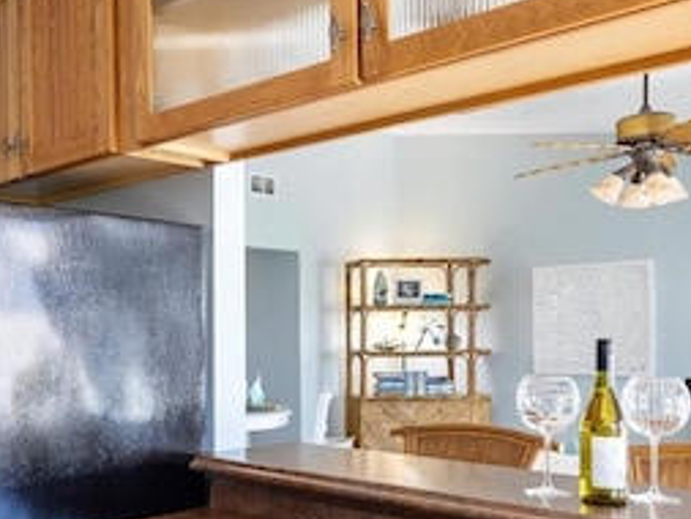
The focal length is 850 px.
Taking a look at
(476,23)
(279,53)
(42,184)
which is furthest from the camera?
(42,184)

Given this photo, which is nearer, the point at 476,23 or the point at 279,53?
the point at 476,23

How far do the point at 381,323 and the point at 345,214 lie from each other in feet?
3.34

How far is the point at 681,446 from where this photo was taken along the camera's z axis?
9.43ft

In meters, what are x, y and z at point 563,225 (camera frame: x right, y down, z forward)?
(1.74, -0.25, 7.87)

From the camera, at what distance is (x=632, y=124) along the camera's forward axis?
4.51m

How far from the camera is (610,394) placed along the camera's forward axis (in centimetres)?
178

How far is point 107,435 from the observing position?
6.34ft

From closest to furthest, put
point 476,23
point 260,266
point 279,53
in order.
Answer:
point 476,23, point 279,53, point 260,266

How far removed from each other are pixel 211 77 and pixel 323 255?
18.5ft

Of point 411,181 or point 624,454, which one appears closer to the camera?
point 624,454

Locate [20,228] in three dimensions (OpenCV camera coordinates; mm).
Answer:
(-708, -74, 1781)

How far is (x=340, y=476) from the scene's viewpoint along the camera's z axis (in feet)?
6.26

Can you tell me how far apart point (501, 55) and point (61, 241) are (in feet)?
3.21

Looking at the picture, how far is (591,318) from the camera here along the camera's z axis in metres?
7.70

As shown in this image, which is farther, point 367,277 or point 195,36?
point 367,277

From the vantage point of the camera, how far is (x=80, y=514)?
184 centimetres

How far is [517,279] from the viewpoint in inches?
314

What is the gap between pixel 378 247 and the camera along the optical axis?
322 inches

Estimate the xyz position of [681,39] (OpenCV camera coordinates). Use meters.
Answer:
(0.51, -0.34, 1.57)

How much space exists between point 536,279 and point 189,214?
5772 mm

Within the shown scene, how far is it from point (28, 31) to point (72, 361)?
100 cm

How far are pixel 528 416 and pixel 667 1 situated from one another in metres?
0.88
